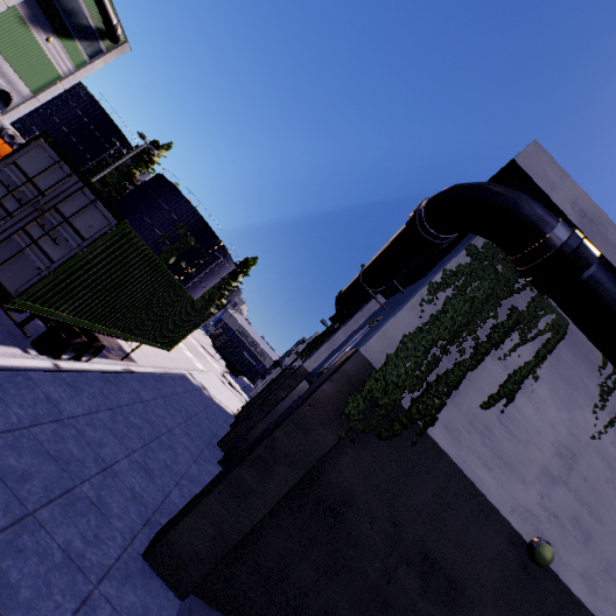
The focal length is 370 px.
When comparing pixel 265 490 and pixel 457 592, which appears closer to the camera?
pixel 265 490

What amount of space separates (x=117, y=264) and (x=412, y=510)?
7.79 meters

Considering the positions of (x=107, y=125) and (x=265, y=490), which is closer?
(x=265, y=490)

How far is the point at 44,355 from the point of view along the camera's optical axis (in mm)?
8951

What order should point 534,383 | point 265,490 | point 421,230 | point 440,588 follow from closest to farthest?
point 265,490 < point 440,588 < point 534,383 < point 421,230

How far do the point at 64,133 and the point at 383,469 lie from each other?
65737 mm

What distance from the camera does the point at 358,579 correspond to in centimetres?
674

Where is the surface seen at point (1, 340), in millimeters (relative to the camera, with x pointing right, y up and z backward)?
(-6576, -697, -8228)

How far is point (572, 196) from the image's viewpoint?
758cm

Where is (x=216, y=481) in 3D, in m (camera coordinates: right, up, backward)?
(-1.58, -3.02, -6.50)

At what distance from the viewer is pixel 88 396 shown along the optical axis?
894 cm

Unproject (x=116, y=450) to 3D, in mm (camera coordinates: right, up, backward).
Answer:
(-4064, -3044, -8006)

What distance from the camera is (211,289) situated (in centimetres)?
7153

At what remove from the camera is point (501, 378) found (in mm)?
7748

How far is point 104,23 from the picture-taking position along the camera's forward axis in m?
32.9

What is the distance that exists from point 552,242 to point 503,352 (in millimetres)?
2499

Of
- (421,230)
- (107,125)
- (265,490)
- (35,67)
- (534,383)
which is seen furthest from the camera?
(107,125)

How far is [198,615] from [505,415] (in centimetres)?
669

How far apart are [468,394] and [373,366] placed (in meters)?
2.28

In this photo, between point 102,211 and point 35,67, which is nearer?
point 102,211

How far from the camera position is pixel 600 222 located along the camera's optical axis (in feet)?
24.8

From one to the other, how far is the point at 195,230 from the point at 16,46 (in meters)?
26.5

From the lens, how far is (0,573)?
12.8 feet
